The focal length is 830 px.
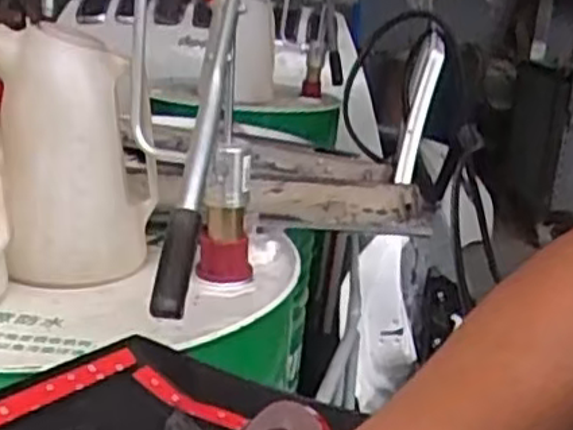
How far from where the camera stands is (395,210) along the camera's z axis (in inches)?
46.61

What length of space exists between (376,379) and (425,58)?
2.477ft

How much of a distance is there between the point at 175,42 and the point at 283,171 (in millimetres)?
1428

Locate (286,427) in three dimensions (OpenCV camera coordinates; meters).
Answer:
(0.000, 0.105, 0.408)

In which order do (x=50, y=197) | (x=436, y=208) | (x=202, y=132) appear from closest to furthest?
(x=202, y=132)
(x=50, y=197)
(x=436, y=208)

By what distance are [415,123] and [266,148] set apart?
0.39 meters

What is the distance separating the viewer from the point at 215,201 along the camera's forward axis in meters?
0.90

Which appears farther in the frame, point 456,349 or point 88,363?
point 88,363

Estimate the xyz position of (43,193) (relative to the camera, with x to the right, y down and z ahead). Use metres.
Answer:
(-0.261, -0.023, 0.887)

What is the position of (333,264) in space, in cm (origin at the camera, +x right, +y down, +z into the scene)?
(9.5, 10.1, 168.1)

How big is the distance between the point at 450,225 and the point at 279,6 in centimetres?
99.1

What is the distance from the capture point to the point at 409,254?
1.86 meters

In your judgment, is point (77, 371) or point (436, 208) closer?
point (77, 371)

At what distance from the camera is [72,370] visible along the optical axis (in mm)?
650

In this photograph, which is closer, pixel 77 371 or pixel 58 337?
pixel 77 371

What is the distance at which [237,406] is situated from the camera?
2.198ft

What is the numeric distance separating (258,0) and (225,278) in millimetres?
1391

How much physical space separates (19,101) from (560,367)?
0.68 meters

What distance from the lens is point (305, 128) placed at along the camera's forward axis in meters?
2.16

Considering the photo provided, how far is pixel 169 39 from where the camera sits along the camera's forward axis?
2719 mm

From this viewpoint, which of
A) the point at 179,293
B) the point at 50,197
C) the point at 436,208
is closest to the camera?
the point at 179,293

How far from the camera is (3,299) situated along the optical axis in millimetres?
864

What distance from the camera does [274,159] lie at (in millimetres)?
1504
